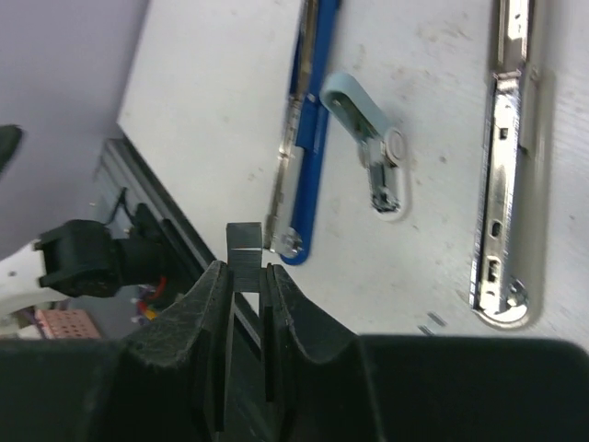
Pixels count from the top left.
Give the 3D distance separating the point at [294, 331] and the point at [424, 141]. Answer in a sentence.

distance from the point at [294, 331] to the point at [424, 141] is roughly 24.2 centimetres

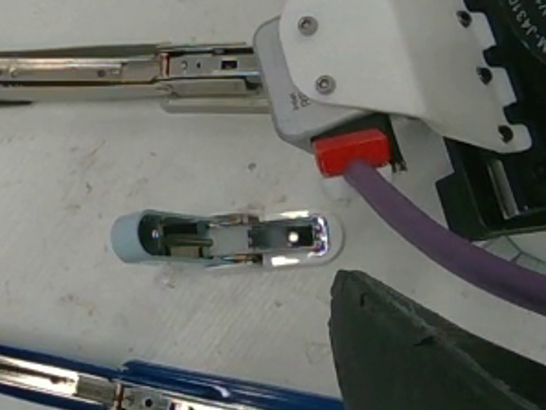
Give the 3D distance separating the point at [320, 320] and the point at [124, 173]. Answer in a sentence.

distance from the point at [320, 320] to the point at [124, 173] is roughly 12.4 centimetres

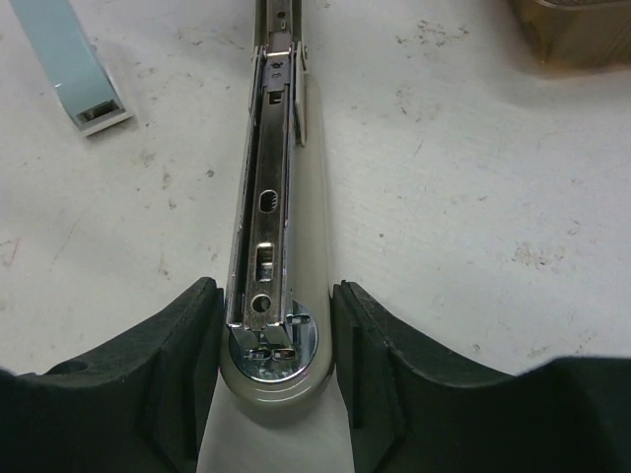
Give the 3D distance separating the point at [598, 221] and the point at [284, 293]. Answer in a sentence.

distance from the point at [598, 221] to the point at [284, 293] is roughly 14.2 centimetres

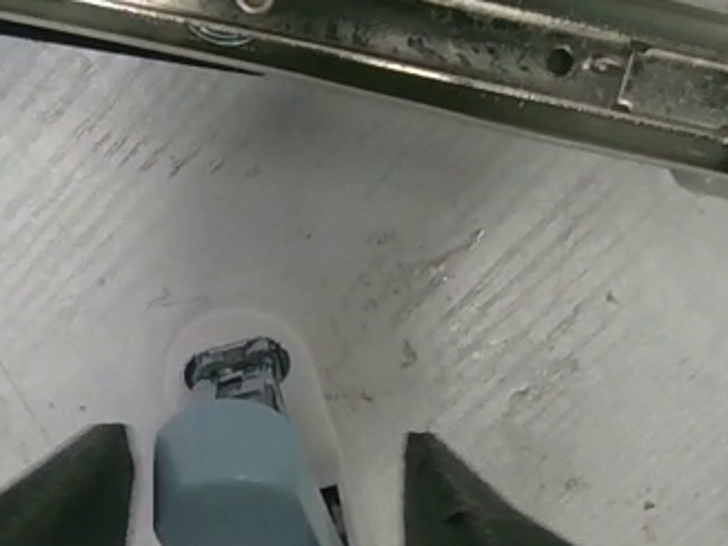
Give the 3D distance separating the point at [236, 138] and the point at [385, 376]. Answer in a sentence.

distance from the point at [236, 138] to the point at [385, 376] is roughly 5.2 centimetres

